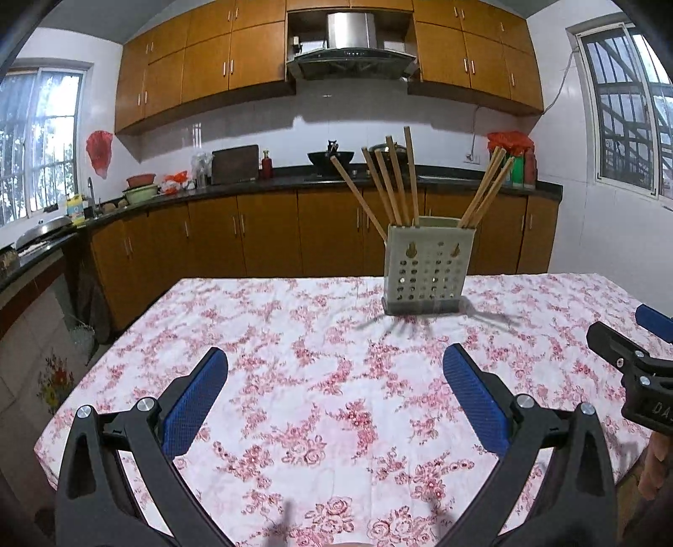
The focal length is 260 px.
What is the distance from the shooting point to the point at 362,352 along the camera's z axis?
0.32m

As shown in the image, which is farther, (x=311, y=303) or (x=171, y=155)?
(x=171, y=155)

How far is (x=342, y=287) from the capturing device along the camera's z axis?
495mm

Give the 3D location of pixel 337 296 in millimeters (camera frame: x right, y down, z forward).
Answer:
(2, 41, 464)

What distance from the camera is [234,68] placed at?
1.28 m

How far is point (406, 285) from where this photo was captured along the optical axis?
1.254 feet

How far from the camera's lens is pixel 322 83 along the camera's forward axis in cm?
165.3

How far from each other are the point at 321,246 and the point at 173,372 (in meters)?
1.35

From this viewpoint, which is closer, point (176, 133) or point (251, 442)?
point (251, 442)

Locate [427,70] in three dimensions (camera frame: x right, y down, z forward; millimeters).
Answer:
(626, -1375, 1284)

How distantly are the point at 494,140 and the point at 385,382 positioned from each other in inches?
88.88

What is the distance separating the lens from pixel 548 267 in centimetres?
158.4

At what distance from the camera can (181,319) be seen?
15.19 inches

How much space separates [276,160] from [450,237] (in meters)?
1.88

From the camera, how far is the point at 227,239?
1571 mm

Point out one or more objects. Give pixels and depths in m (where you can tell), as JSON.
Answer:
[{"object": "pale perforated utensil holder", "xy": [427, 272], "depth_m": 0.372}, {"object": "dark counter", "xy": [274, 181]}]

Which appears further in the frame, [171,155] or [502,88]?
[171,155]

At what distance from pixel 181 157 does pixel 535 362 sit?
2589 mm
